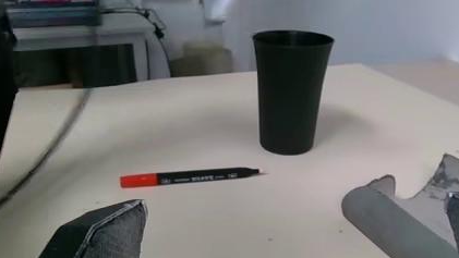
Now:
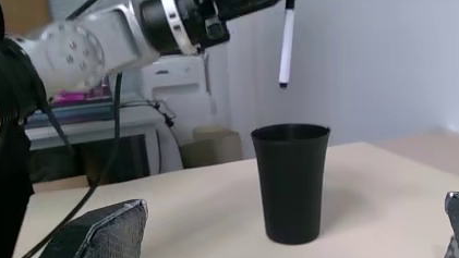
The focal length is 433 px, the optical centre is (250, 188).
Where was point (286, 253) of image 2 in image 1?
[279, 161]
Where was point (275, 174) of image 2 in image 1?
[274, 80]
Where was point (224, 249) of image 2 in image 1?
[217, 155]
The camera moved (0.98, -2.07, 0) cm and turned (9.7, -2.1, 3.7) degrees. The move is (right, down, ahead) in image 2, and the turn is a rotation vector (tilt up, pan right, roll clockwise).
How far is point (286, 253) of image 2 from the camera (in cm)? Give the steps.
In image 1: (279, 161)
Lens distortion: small
With the camera's turn undone = (279, 161) rotated by (-9.7, 2.1, -3.7) degrees = (296, 232)
Shift in y = 232 - 253 = -21 px
Pixels from centre = 232 - 188 = 44 px
Depth = (focal length × move down - pixels from centre × move ahead) / shift = (433 × (-2.07) - 44 × 0) / (-21) = (-896.31 - 0) / (-21) = -896.31 / (-21) = 42.7 cm
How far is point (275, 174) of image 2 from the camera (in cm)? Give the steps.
In image 1: (274, 80)
Lens distortion: small
With the camera's turn undone = (274, 80) rotated by (-9.7, 2.1, -3.7) degrees = (285, 153)
Shift in y = 153 - 174 = -21 px
Pixels from centre = 153 - 188 = -35 px
Depth = (focal length × move down - pixels from centre × move ahead) / shift = (433 × (-2.07) - (-35) × 0) / (-21) = (-896.31 - 0) / (-21) = -896.31 / (-21) = 42.7 cm
